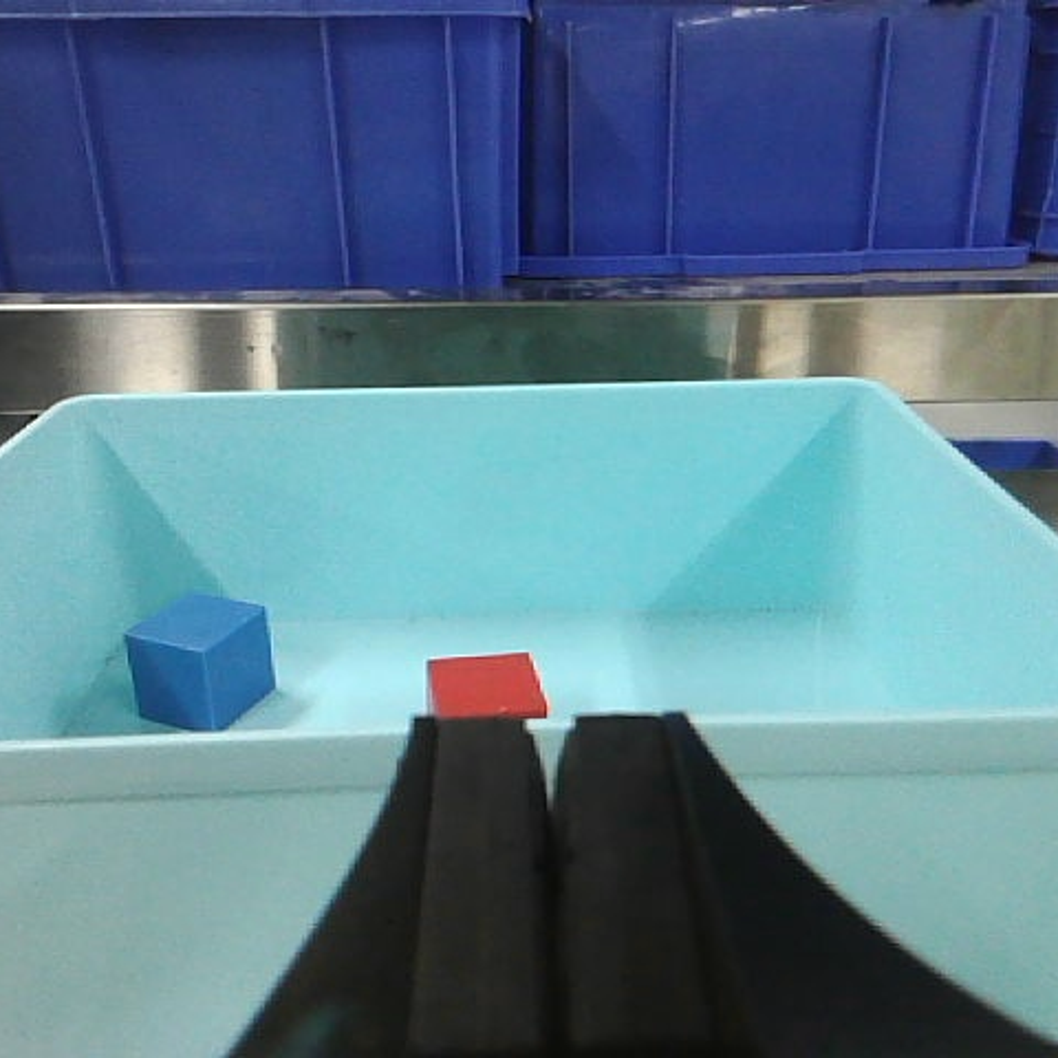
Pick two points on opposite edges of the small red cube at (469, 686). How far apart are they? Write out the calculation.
True size ≈ 3.5 cm
Endpoints: (428, 686), (541, 686)
Apparent size = 541 - 428 = 113 px
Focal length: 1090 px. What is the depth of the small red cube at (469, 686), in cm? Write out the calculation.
Distance from the camera = focal length * true size / apparent size = 1090 * 3.5 / 113 = 33.8 cm
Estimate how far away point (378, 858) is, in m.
0.09
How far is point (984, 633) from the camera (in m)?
0.32
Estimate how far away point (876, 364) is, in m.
0.58
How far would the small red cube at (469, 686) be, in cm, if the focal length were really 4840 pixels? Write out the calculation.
Distance from the camera = focal length * true size / apparent size = 4840 * 3.5 / 113 = 149.9 cm
